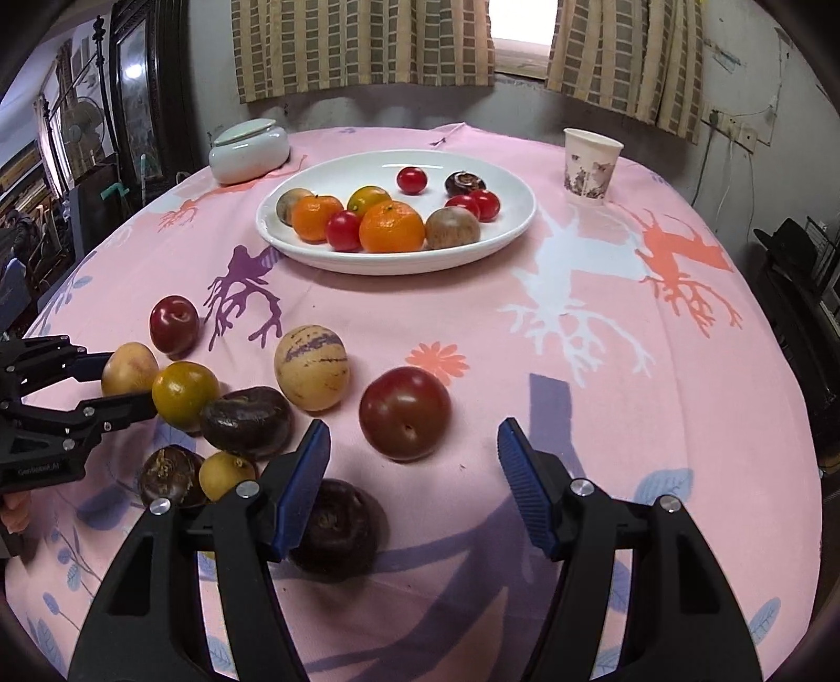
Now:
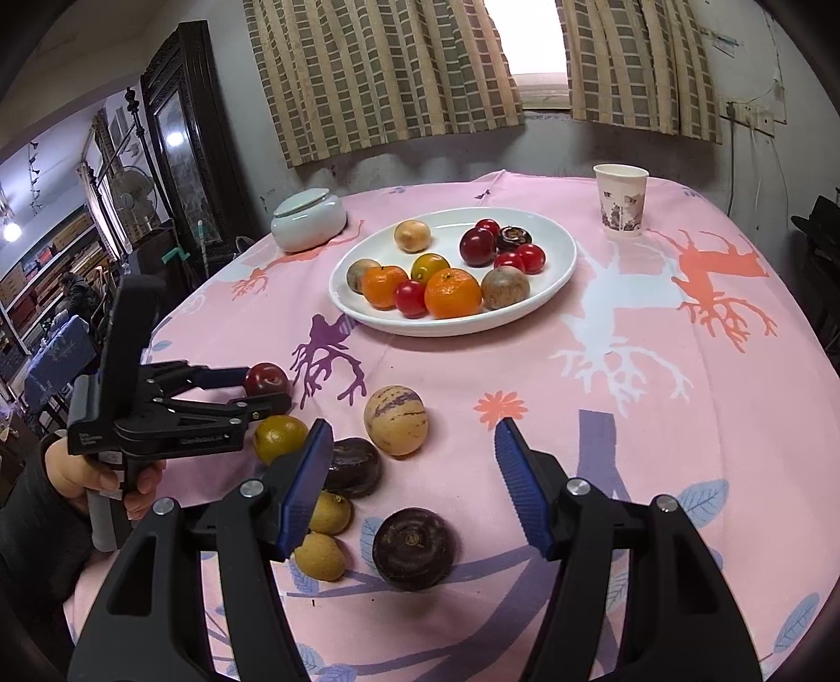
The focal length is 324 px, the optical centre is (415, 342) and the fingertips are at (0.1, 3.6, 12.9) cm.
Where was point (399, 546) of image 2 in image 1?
[311, 528]
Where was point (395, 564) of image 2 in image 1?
[308, 549]
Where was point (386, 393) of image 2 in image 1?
[301, 333]
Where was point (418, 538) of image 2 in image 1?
[334, 520]
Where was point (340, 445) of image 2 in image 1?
[246, 395]
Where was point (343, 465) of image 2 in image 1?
[243, 420]
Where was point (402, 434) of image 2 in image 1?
[317, 384]
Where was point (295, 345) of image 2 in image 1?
[212, 279]
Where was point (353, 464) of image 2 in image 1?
[256, 419]
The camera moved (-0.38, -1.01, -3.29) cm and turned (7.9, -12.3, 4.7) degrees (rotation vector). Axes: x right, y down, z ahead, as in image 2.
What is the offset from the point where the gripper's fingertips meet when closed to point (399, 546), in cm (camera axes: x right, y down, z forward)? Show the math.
Same point in image 1: (311, 528)
Lens distortion: too large to triangulate
Depth ~ 13.0 cm
Right of the camera ~ -0.8 cm
Down from the camera ~ 9.5 cm
Offset = (right, down, depth) - fingertips = (-0.8, 9.5, 13.0) - (0.1, 3.6, 12.9) = (-0.9, 5.9, 0.1) cm
Between the fingers? no
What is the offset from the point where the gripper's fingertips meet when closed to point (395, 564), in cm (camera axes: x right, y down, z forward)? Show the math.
Same point in image 1: (308, 549)
Lens distortion: significant, but it mostly cancels in the depth
With the camera's turn undone = (308, 549) rotated by (-7.9, 12.3, -4.7) degrees = (394, 613)
Shift in y = 613 - 564 = 49 px
Pixels from centre = 613 - 342 = 271 px
Depth = (focal length * move down - pixels from centre * move ahead) / shift = (324 * (-1.01) - 271 * (-3.29)) / 49 = (-327.24 - (-891.59)) / 49 = 564.35 / 49 = 11.5 cm
Right of the camera ~ -0.9 cm
Down from the camera ~ 9.5 cm
Offset = (right, down, depth) - fingertips = (-0.9, 9.5, 11.5) - (0.1, 3.6, 12.9) = (-1.0, 5.9, -1.4) cm
Between the fingers? no
